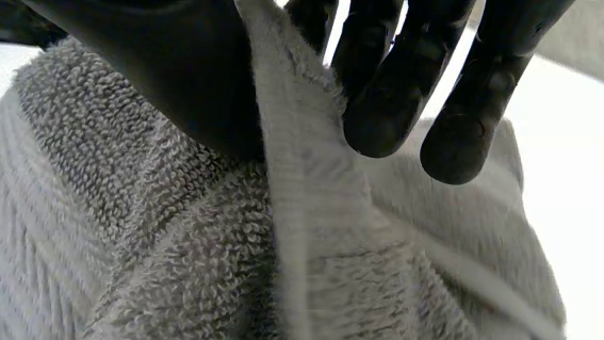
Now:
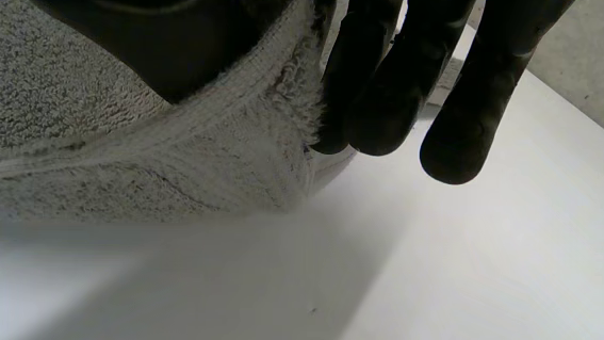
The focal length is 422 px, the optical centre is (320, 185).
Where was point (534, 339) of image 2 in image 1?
out of view
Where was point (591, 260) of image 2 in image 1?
out of view
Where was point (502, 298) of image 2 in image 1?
out of view
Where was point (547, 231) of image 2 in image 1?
out of view
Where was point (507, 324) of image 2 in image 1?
out of view
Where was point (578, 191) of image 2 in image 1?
out of view
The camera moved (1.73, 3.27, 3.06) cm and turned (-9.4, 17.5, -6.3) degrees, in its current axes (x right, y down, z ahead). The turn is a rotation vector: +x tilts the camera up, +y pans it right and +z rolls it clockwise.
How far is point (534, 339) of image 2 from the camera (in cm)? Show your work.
In image 1: out of view, so can't triangulate
Depth ≈ 27.0 cm
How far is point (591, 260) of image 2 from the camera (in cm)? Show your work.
In image 1: out of view, so can't triangulate
Depth ≈ 34.4 cm
